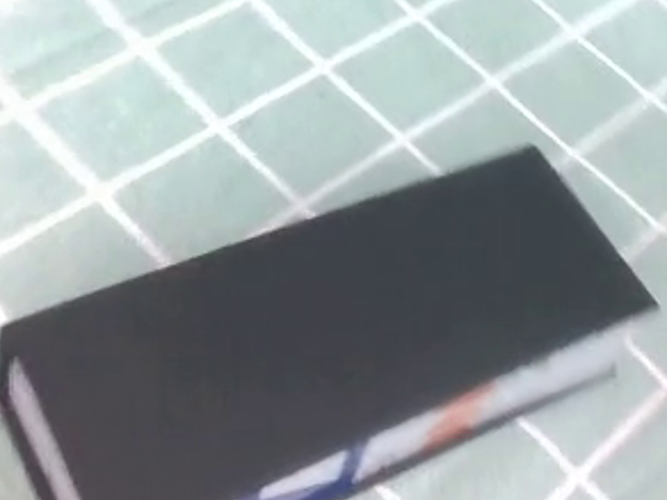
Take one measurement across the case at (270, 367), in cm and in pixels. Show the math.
Real span ≈ 17.1 cm
Edges: (31, 483), (589, 214)
Apparent span = √((589 − 31)² + (483 − 214)²) = 619 px
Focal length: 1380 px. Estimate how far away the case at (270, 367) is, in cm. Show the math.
Distance = focal length × real span ÷ apparent span = 1380 × 17.1 ÷ 619 = 38.1 cm
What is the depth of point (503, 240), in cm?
39.5
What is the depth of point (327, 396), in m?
0.347
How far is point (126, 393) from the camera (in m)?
0.332
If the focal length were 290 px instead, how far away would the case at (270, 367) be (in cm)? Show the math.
Distance = focal length × real span ÷ apparent span = 290 × 17.1 ÷ 619 = 8.0 cm
